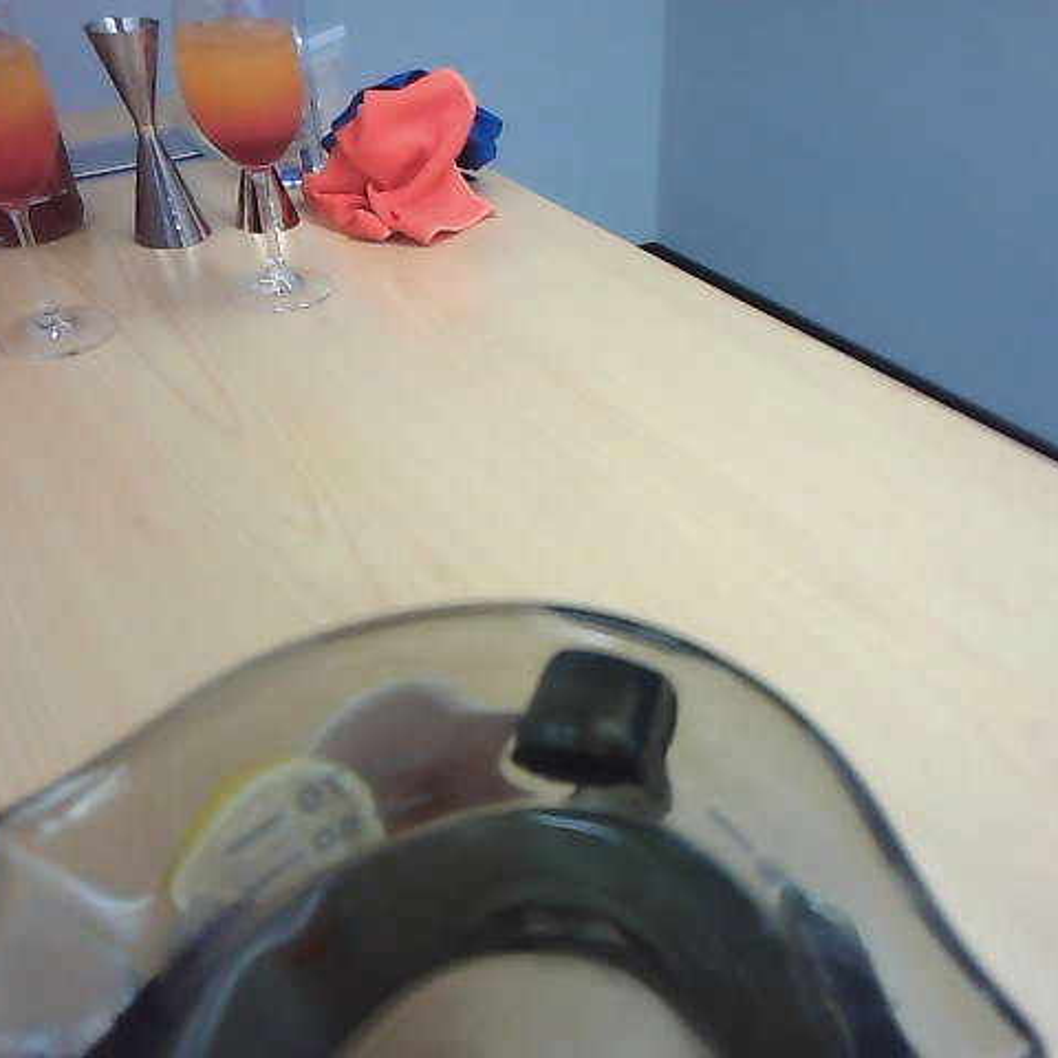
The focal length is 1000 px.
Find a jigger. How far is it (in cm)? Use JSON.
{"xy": [168, 203], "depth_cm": 81.4}
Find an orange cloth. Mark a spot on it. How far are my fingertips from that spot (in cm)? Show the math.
Where the fingertips would meet: pixel (527, 916), depth ≈ 9.6 cm
Orange cloth: pixel (400, 155), depth ≈ 85.0 cm
Forward = object depth − fingertip depth = 85.0 − 9.6 = 75.4 cm
Right of the fingertips ≈ -17.8 cm
Down from the fingertips ≈ -35.0 cm
Straight-line distance = √(forward² + right² + down²) = √(75.4² + (-17.8)² + (-35.0)²) = 85.0 cm
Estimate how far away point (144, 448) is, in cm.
59.5
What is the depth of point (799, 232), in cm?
225.6
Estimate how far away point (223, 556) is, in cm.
51.8
